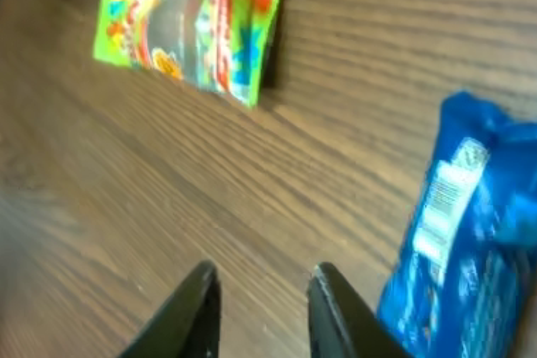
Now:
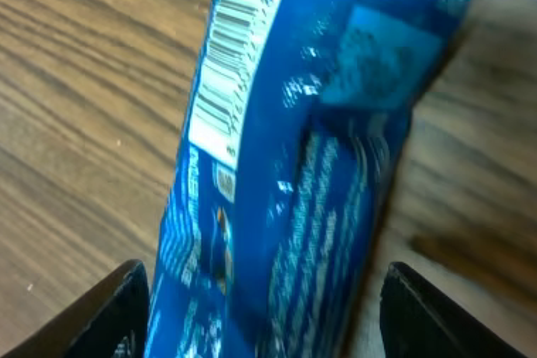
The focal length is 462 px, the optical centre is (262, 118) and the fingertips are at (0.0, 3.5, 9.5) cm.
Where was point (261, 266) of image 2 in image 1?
[455, 323]
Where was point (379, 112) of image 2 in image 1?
[525, 246]
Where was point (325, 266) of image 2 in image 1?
[493, 326]
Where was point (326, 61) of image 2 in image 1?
[499, 220]
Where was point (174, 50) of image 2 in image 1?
[389, 189]
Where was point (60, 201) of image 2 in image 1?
[293, 271]
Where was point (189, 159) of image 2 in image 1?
[411, 259]
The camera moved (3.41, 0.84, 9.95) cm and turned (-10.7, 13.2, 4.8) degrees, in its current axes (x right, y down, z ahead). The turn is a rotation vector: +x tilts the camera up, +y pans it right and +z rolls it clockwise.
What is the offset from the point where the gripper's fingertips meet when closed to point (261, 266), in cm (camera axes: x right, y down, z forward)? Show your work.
In image 1: (455, 323)
Lens distortion: small
With the camera's turn undone = (455, 323) rotated by (10.7, -13.2, -4.8) degrees = (343, 206)
Shift in x = 343 - 261 = 82 px
Pixels from centre = 343 - 262 = 81 px
Depth = (focal length * move right - pixels from centre * move ahead) / shift = (462 * 3.41 - 81 * 9.95) / 82 = (1575.42 - 805.95) / 82 = 769.47 / 82 = 9.4 cm
Right of the camera = (x - centre x) * depth / focal length = (261 - 262) * 9.4 / 462 = 0.0 cm
Down from the camera = (y - centre y) * depth / focal length = (266 - 118) * 9.4 / 462 = 3.0 cm
From the fingertips = (right, down, depth) - fingertips = (0.0, 3.0, 9.4) - (0.0, 3.5, 9.5) = (0.0, -0.5, -0.1) cm
Between the fingers? yes
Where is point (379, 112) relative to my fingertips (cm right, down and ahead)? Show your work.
In image 1: (525, 246)
Lens distortion: small, but the parallax is too slight for a reliable depth
Estimated depth ≈ 9.2 cm
Right of the camera = (x - centre x) * depth / focal length = (379 - 262) * 9.2 / 462 = 2.3 cm
Down from the camera = (y - centre y) * depth / focal length = (112 - 118) * 9.2 / 462 = -0.1 cm
From the fingertips = (right, down, depth) - fingertips = (2.3, -0.1, 9.2) - (0.0, 3.5, 9.5) = (2.3, -3.6, -0.3) cm
Between the fingers? no
